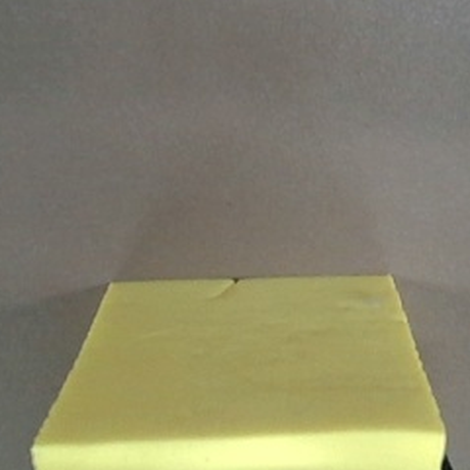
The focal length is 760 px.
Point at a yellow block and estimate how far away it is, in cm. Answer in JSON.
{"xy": [241, 441], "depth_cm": 11.0}
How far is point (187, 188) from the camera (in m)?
0.161
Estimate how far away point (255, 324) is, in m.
0.146
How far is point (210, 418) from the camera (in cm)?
11.5
